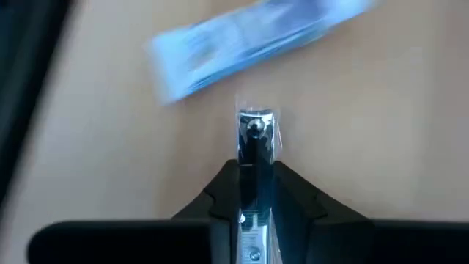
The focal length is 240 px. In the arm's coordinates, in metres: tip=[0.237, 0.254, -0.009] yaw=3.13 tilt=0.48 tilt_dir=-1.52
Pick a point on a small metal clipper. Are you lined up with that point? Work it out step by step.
Small metal clipper: pixel (256, 139)
Going straight down, the gripper lands at: (256, 171)
Offset right in the picture ≈ -0.001 m
Offset up in the picture ≈ 0.013 m
Picture right, in the arm's axes = (cos(yaw), sin(yaw)) = (cos(3.13), sin(3.13)) = (-1.000, 0.012)
Picture up, in the arm's axes = (-sin(yaw), cos(yaw)) = (-0.012, -1.000)
Move = offset right × picture right + offset up × picture up = -0.001 × (-1.000, 0.012) + 0.013 × (-0.012, -1.000) = (0.001, -0.013) m
New position = tip + move = (0.237, 0.254) + (0.001, -0.013) = (0.238, 0.241) m
Length of the move = √(0.001² + (-0.013)²) = 0.013 m
Lined up (within 0.02 m)? 0.013 < 0.02, so yes
